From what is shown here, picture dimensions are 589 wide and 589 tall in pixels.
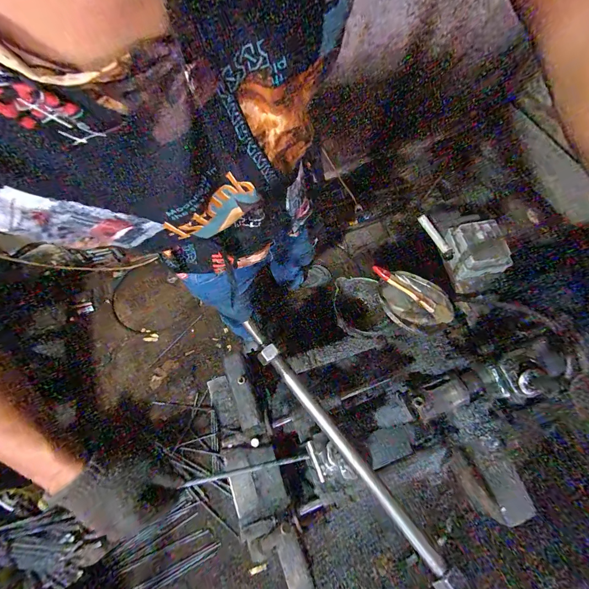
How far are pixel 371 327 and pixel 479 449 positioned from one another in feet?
0.93

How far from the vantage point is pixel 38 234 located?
10.85 inches

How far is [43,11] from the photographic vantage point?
14.7 cm

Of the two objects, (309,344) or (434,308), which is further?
(309,344)

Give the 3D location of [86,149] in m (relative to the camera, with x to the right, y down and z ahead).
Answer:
(-0.144, -0.100, 0.212)

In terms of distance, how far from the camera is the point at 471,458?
1.795 ft

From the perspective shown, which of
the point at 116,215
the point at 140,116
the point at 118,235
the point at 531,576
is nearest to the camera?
the point at 140,116

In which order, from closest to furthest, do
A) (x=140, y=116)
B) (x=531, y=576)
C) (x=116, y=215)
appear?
(x=140, y=116) < (x=116, y=215) < (x=531, y=576)

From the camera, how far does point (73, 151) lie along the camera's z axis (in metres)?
0.21

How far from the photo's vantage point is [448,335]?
1.929ft

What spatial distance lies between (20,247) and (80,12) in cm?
20.8

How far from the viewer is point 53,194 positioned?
0.23 m

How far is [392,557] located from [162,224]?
21.50 inches

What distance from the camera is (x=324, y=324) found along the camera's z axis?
2.223ft

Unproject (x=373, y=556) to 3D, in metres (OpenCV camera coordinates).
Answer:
(0.117, 0.388, 0.453)

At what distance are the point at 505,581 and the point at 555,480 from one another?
0.17 m

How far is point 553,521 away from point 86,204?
2.392ft

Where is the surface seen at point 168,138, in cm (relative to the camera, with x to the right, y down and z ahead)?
(-9.5, -11.7, 23.1)

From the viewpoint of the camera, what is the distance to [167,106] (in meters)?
0.21

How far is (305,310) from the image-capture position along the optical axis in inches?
26.40

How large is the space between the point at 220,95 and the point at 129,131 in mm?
69

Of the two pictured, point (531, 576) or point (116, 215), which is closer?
point (116, 215)

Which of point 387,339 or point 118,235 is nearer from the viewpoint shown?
point 118,235
